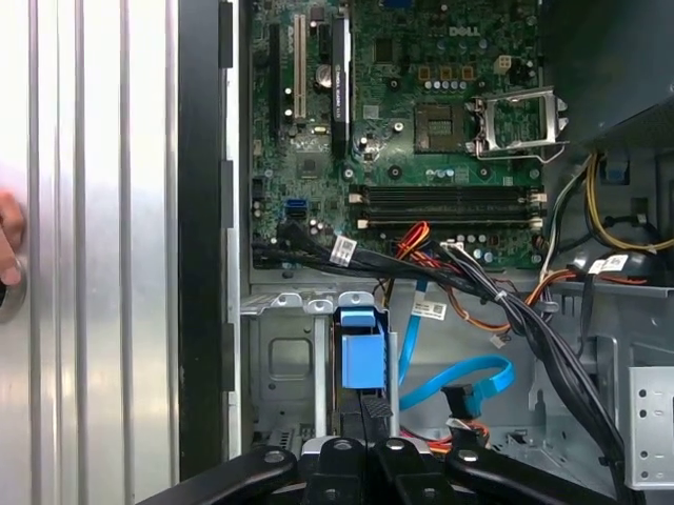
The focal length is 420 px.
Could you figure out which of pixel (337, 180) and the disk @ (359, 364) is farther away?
pixel (337, 180)
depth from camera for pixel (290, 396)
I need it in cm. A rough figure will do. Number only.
36
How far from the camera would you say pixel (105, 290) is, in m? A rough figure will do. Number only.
0.36
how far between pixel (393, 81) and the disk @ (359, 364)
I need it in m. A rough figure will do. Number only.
0.25
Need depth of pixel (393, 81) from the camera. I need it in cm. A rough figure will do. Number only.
35
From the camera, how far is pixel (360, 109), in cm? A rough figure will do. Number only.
35
